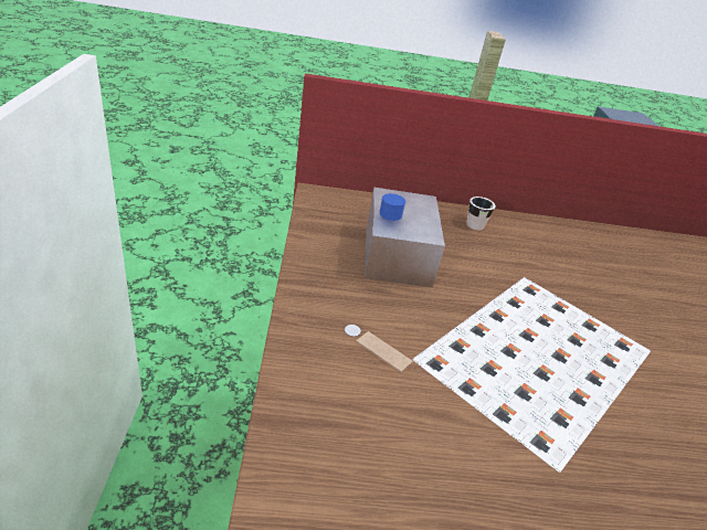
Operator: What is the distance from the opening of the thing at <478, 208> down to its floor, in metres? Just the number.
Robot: 0.04
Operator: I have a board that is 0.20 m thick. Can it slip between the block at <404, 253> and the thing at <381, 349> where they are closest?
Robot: nope
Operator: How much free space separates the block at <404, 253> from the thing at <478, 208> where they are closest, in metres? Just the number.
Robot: 0.09
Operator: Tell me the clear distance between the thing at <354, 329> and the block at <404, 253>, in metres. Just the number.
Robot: 0.11
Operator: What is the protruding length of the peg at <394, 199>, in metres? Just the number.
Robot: 0.03
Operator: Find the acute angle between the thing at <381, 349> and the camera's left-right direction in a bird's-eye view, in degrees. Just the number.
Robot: 39
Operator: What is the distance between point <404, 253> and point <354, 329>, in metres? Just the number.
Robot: 0.14
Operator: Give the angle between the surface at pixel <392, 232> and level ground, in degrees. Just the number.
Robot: 1
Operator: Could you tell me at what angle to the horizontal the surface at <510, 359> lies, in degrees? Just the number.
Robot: 0
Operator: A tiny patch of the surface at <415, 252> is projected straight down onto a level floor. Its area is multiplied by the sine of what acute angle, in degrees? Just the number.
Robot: 0
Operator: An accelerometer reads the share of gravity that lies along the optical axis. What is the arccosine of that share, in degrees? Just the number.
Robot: 54
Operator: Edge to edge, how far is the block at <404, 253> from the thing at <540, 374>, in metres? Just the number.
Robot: 0.08
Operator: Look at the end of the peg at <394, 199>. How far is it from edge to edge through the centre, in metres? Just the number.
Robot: 0.04
